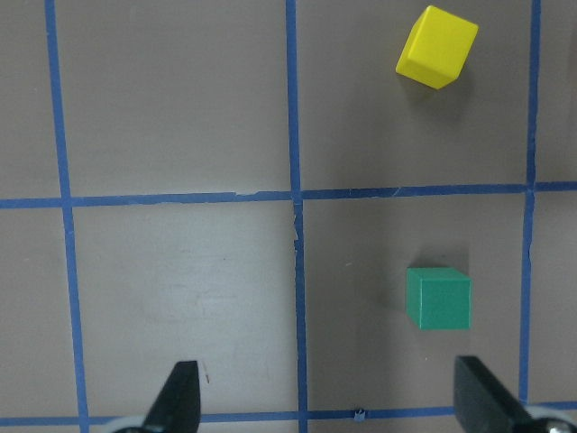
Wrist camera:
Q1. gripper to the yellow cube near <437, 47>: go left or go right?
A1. right

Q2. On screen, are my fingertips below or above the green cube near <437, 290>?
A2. below

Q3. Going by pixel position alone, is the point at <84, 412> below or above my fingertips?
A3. below

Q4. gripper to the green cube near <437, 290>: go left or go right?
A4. right

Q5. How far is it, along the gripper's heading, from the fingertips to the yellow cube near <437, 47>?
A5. 228 mm

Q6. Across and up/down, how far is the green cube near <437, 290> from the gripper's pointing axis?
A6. right: 126 mm; down: 36 mm

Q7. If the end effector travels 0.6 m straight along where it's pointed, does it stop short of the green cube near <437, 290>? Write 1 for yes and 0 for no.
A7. 0

